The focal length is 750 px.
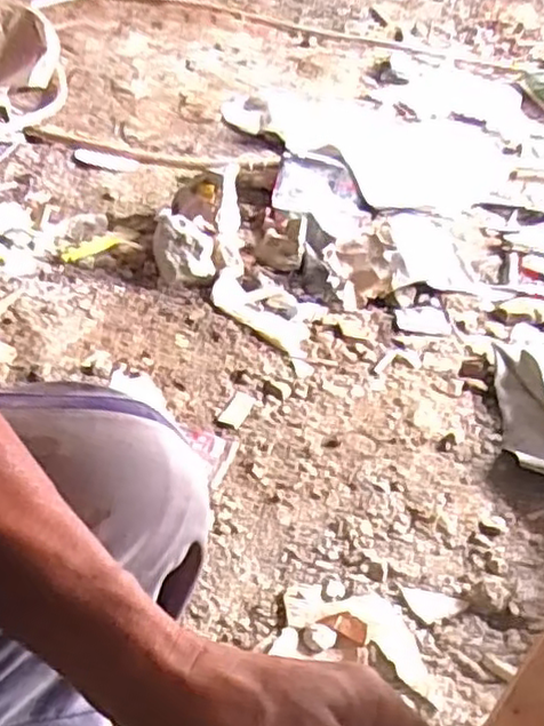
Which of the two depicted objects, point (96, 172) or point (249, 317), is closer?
point (249, 317)

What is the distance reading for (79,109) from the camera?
5.876 ft

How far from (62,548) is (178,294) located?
3.197 feet

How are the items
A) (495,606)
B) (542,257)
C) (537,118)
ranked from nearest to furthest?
1. (495,606)
2. (542,257)
3. (537,118)

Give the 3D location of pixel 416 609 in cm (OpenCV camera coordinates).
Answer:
(15.3, 26.1, 78.7)

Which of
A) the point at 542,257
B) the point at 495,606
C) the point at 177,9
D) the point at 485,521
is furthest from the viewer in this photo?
the point at 177,9

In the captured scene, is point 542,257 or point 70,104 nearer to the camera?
point 542,257

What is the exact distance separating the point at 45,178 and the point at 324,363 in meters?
0.699

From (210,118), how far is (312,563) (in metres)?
1.299

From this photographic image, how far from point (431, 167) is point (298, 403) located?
0.918m

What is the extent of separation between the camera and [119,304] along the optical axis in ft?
3.985

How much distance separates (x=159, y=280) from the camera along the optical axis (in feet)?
4.189

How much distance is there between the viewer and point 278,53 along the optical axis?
2.288 m

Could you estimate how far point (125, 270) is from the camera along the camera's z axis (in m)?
1.286

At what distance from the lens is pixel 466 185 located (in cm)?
170.3

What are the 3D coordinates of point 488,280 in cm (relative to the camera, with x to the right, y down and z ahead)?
(40.7, -15.3, 144.2)

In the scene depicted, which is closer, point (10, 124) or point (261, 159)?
point (10, 124)

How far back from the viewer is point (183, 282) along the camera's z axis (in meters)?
1.273

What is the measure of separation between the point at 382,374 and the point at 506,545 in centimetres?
35.2

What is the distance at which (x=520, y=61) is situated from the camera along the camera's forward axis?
2.350 m

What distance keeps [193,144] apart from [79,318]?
735 millimetres

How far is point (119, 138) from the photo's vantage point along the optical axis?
1.694 metres

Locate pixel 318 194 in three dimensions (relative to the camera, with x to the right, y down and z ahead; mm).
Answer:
(96, -349, 1604)
